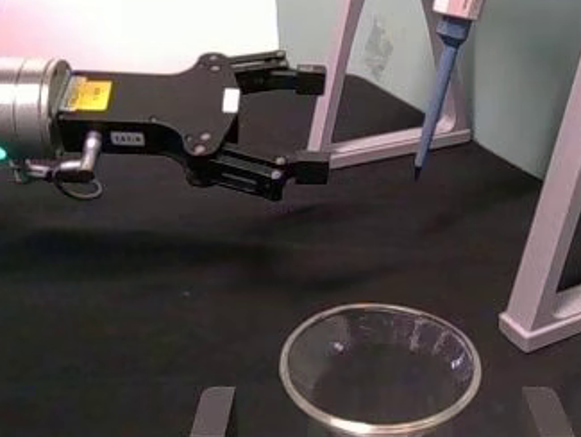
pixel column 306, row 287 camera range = 455 millimeters.
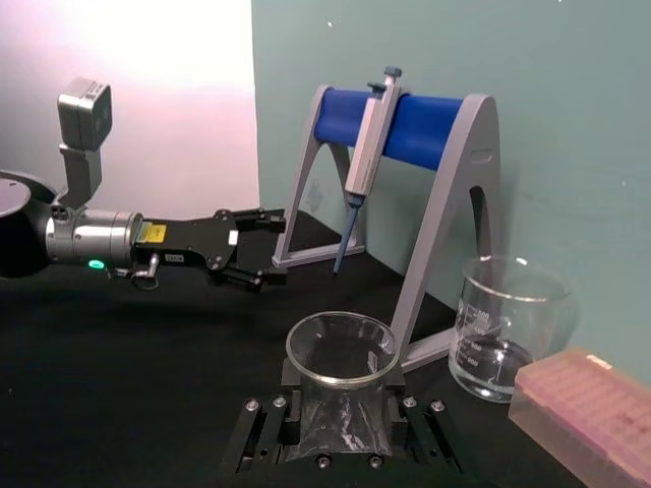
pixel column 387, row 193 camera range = 638 millimeters.
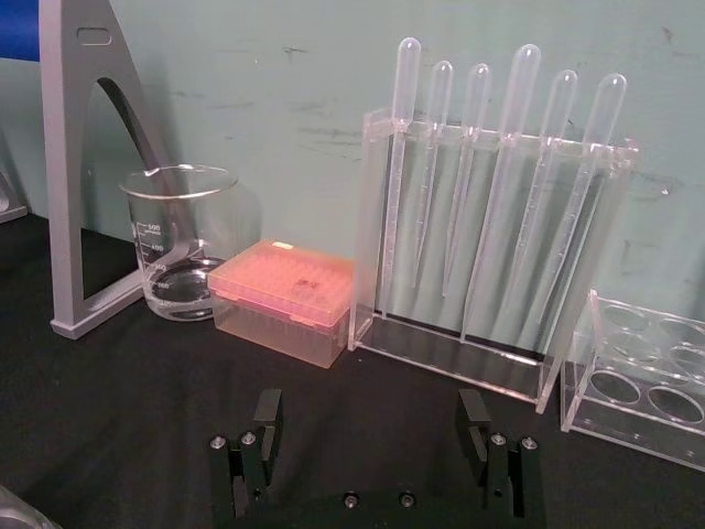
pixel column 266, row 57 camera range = 356 millimeters.
